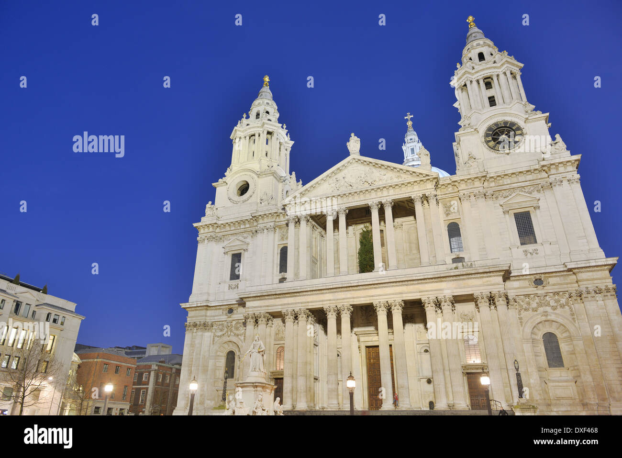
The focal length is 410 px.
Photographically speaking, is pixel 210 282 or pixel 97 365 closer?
pixel 210 282

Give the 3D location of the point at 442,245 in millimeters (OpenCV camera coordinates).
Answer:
(11265, 1390, 35344)

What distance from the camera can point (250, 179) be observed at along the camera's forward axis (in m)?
48.7

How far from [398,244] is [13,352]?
4600 cm

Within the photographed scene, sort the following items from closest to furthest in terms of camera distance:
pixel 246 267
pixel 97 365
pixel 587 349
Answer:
pixel 587 349 < pixel 246 267 < pixel 97 365

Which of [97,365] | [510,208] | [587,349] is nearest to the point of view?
[587,349]

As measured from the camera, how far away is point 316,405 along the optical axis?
33719mm

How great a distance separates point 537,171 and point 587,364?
16.4 metres

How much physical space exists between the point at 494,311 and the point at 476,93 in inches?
984

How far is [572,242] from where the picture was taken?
3341cm

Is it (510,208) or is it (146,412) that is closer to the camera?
(510,208)

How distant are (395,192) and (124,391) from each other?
57.9 meters

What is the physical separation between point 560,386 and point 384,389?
12.8m

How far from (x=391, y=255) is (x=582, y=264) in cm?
1457

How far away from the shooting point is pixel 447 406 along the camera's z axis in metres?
28.4

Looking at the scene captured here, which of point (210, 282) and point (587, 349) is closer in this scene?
point (587, 349)

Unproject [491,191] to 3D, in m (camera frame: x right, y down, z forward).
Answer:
(16.31, -3.41, 37.34)

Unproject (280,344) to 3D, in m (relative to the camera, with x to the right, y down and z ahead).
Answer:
(-2.80, 10.51, 37.53)

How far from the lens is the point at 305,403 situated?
3209cm

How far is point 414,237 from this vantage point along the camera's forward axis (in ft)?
129

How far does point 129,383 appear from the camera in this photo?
70312 mm

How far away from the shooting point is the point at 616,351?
94.8 ft

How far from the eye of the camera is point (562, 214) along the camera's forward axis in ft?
113
